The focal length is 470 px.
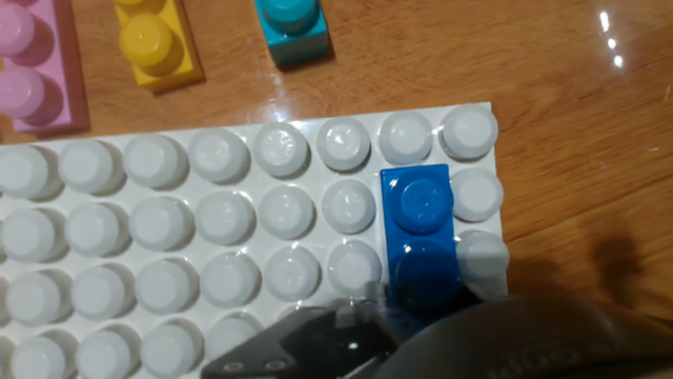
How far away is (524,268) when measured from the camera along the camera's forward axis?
0.27m

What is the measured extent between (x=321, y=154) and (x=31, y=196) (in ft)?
0.47

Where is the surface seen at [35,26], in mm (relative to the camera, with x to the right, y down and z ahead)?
(-155, -83, 239)

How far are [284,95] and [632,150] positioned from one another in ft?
0.66

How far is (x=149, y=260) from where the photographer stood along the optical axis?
0.25 meters

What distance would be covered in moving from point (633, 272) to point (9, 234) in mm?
330

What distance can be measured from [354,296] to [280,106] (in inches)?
4.50

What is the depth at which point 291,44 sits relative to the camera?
0.794 ft

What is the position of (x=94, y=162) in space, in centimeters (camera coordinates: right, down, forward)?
(-12.1, -1.4, 23.2)

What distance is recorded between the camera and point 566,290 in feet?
0.89

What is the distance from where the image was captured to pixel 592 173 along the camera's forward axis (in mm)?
272

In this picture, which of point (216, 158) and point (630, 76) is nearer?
point (216, 158)

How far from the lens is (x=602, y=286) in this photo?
0.886 ft

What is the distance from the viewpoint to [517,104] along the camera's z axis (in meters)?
0.27

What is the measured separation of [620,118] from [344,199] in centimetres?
16.8

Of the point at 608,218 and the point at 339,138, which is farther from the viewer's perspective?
the point at 608,218

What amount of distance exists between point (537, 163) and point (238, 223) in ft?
0.56

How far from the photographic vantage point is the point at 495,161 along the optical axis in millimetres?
272

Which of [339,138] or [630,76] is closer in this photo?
[339,138]

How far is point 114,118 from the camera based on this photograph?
10.70 inches

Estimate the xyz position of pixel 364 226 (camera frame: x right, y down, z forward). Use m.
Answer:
(0.011, 0.018, 0.241)
